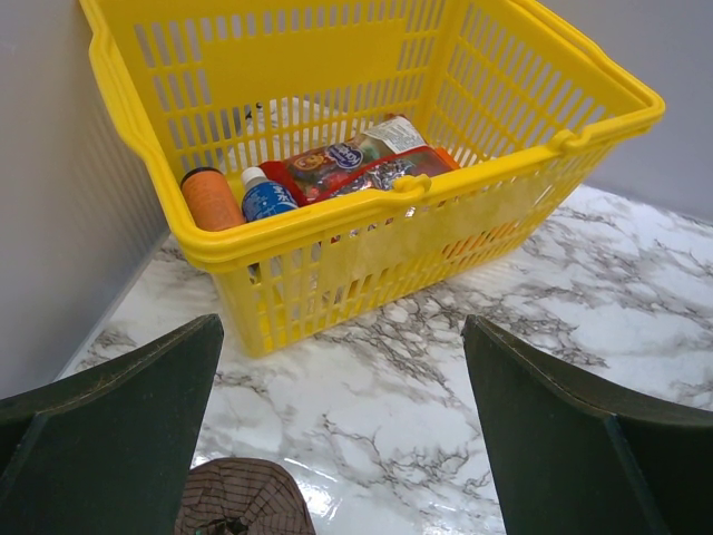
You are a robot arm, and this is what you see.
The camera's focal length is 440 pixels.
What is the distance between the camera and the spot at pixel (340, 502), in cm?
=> roughly 38.9 centimeters
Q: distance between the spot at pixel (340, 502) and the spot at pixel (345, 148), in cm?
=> roughly 39.8 centimeters
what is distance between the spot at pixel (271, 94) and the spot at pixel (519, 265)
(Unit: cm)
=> roughly 38.5 centimeters
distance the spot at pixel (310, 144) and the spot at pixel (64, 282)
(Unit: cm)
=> roughly 34.2 centimeters
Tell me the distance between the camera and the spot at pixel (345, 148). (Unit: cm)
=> roughly 55.3 centimeters
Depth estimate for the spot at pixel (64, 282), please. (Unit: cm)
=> roughly 42.8 centimeters
